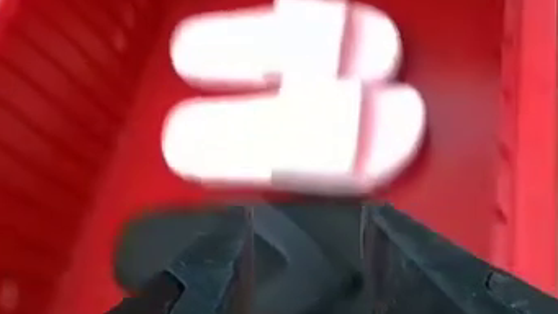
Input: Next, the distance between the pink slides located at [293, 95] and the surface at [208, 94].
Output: 128 mm
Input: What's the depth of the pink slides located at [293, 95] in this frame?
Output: 483 mm
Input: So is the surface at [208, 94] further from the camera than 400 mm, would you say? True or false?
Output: True
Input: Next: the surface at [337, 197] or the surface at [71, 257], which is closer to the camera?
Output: The surface at [337, 197]
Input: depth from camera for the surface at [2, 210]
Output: 454 mm
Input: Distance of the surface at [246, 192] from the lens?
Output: 503 mm
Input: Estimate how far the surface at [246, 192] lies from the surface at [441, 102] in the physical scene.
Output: 196 mm
